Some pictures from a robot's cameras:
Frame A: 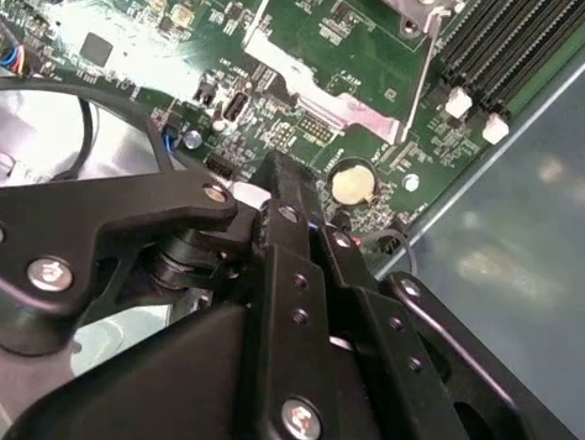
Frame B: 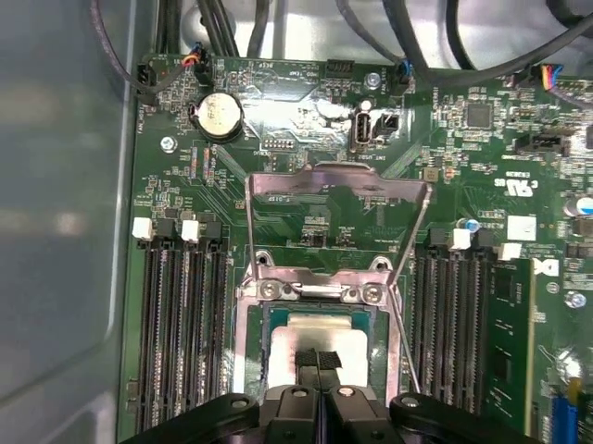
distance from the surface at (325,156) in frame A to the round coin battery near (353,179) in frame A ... 17mm
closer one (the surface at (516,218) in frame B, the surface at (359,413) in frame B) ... the surface at (359,413) in frame B
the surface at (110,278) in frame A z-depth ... 93mm
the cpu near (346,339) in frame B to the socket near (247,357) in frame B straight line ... 46mm
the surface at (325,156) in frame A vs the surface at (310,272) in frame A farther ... the surface at (325,156) in frame A
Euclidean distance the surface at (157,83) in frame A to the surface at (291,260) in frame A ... 132mm
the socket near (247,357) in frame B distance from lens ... 168mm
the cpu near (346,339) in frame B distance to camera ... 163mm
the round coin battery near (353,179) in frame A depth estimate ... 223mm
